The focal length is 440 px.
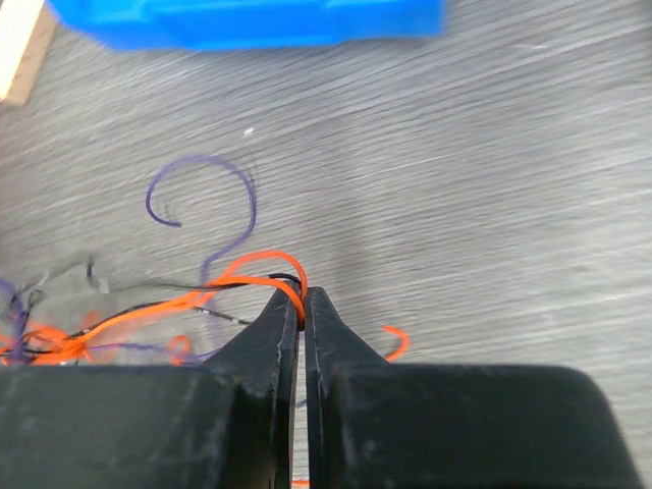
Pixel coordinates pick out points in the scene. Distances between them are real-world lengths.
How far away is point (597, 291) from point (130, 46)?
0.232 meters

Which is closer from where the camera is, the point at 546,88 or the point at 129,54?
the point at 546,88

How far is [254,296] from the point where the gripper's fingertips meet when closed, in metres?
0.078

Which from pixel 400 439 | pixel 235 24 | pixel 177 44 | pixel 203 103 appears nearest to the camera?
pixel 400 439

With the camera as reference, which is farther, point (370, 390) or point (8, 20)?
point (8, 20)

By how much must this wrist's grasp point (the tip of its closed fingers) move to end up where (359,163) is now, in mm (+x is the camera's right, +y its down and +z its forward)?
(24, -55, 58)

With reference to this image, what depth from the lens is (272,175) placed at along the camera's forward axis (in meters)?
0.217

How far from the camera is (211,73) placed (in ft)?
0.730

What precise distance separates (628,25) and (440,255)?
11.8 cm

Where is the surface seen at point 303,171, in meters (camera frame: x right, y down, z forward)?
(-0.011, -0.035, 0.214)

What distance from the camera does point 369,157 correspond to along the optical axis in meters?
0.206

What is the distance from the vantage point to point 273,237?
218 mm

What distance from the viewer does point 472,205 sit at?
0.197 m

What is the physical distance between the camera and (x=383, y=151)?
20.5 centimetres

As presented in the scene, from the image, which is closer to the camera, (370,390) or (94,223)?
(370,390)

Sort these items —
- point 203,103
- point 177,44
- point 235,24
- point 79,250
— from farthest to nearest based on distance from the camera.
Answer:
point 79,250, point 203,103, point 177,44, point 235,24

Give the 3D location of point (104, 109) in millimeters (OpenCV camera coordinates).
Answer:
(-122, -74, 237)

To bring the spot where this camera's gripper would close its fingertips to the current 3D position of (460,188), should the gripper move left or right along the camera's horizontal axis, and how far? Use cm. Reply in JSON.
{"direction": "right", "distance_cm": 6.8}

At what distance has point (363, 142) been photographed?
0.207m

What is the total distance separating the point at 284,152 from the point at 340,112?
0.108 ft

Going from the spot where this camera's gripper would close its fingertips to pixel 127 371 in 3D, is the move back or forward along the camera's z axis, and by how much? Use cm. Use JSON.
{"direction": "back", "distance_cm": 11.5}

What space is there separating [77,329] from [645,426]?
283 millimetres

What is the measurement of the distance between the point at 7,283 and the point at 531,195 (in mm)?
292

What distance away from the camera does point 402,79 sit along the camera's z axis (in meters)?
0.201

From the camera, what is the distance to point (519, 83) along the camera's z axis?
191 millimetres

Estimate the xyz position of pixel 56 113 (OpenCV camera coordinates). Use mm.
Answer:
(-154, -75, 245)

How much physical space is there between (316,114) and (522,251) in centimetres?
11.2
